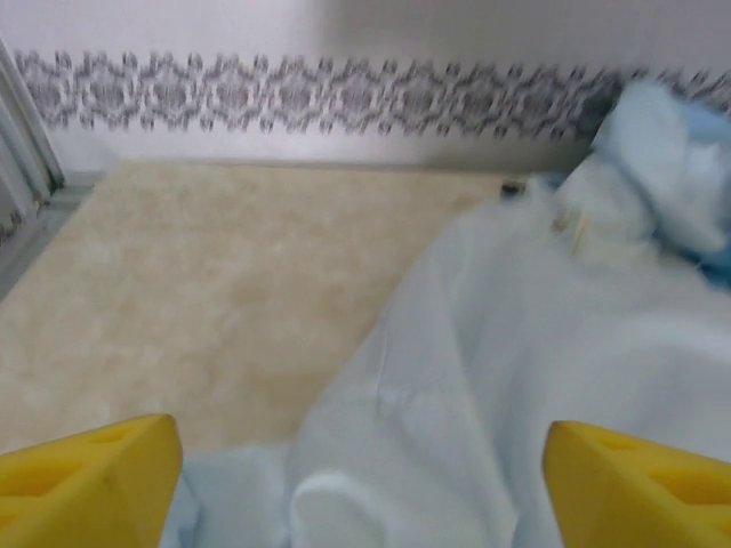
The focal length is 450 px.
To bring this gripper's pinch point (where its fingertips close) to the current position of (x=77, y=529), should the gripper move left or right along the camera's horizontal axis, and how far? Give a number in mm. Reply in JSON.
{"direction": "left", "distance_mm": 41}

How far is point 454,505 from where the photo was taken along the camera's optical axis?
18.6cm

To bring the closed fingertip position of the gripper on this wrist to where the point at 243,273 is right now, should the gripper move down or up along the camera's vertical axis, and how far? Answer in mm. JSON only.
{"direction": "up", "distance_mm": 38}

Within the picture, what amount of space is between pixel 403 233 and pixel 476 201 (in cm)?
9.2

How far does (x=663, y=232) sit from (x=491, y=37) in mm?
223

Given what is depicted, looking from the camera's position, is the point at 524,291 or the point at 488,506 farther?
the point at 524,291

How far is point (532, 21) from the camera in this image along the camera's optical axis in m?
0.391

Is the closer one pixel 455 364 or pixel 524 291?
pixel 455 364

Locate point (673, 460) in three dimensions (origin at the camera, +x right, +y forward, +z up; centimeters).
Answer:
(5.2, 7.3, -3.0)

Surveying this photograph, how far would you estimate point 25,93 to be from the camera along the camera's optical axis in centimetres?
42.5

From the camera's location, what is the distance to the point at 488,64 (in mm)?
416

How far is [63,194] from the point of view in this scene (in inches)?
18.03

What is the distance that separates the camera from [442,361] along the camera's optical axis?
0.231 meters

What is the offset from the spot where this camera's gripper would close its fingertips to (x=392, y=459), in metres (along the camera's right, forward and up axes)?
(0.015, 0.116, -0.051)

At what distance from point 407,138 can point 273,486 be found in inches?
14.26

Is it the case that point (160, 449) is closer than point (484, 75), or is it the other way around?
point (160, 449)

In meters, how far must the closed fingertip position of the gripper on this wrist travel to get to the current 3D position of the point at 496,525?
0.115

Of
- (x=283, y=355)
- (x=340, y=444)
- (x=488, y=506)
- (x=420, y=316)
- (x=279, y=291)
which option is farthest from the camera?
(x=279, y=291)

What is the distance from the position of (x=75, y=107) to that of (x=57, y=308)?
23.0 cm

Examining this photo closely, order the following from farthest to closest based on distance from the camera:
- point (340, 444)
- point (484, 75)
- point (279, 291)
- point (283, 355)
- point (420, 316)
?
point (484, 75)
point (279, 291)
point (283, 355)
point (420, 316)
point (340, 444)

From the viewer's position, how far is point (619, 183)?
1.232 ft

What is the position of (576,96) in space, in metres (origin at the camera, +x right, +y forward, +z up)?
(0.214, 0.437, 0.178)

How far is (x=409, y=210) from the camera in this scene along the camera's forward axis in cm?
42.3

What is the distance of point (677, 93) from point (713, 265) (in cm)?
19.9

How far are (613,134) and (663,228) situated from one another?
0.294 feet

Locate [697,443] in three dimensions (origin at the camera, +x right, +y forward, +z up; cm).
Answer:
(14.3, 18.8, -7.0)

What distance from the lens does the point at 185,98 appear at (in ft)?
1.422
